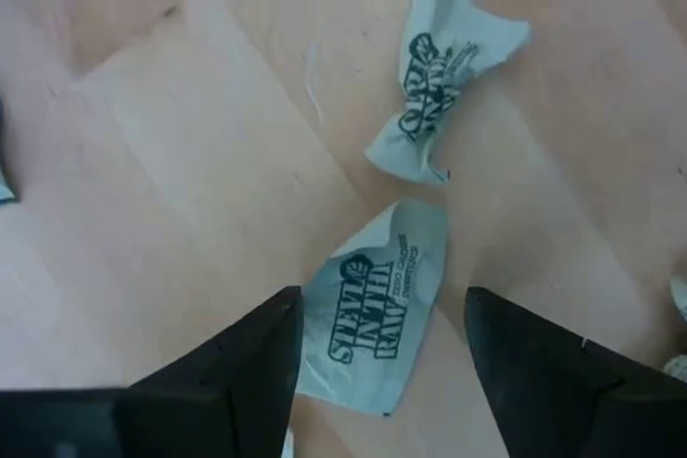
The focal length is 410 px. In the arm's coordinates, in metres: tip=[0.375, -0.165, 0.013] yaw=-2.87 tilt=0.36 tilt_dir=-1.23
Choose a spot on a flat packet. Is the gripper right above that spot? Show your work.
Flat packet: at (373, 305)
Going straight down, the gripper lands at: (386, 304)
Error right in the picture ≈ -0.003 m
Error up in the picture ≈ 0.001 m
Picture right, in the arm's axes = (cos(yaw), sin(yaw)) = (cos(-2.87), sin(-2.87)) = (-0.963, -0.268)
Picture up, in the arm's axes = (-sin(yaw), cos(yaw)) = (0.268, -0.963)
Move = error right × picture right + error up × picture up = -0.003 × (-0.963, -0.268) + 0.001 × (0.268, -0.963) = (0.003, 0.000) m
New position = tip + move = (0.375, -0.165) + (0.003, 0.000) = (0.378, -0.165) m
Distance to move = √(0.003² + 0.000²) = 0.003 m
Lined up (within 0.02 m)? 0.003 < 0.02, so yes
